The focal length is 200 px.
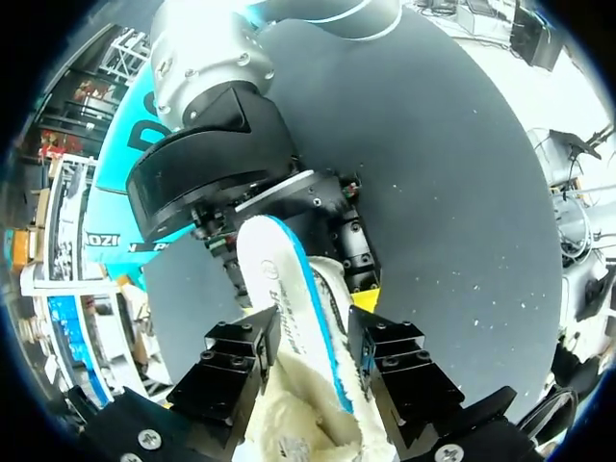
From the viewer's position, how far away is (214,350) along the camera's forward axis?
6.9 centimetres

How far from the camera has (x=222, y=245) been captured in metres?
0.153

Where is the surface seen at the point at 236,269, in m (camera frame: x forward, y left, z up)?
(0.155, 0.063, -0.027)

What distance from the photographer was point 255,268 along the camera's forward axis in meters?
0.118

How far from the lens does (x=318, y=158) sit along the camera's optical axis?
6.99 inches

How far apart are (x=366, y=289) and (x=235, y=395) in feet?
0.309

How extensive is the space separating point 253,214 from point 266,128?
0.052m

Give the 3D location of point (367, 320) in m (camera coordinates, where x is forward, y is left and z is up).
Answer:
(0.091, -0.026, -0.041)

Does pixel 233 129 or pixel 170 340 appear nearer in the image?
pixel 233 129

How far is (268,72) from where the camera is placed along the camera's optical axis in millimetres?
111

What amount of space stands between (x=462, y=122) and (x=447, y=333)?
7.18 inches

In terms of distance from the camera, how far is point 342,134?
17.0 cm

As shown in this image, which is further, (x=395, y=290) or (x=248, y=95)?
(x=395, y=290)

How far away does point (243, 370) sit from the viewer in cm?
6.1

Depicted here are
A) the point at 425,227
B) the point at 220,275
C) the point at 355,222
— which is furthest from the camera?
the point at 220,275

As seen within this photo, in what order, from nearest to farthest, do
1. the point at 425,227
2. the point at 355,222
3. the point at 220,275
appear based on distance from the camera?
the point at 355,222
the point at 425,227
the point at 220,275

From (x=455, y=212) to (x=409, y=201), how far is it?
3.9 cm

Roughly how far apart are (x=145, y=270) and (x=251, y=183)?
427 millimetres

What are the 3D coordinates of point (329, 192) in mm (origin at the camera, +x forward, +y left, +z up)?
(102, -8, 22)

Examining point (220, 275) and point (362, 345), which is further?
point (220, 275)

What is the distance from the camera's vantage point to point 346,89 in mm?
170

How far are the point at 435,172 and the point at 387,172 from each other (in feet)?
0.134

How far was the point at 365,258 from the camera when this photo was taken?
117 millimetres
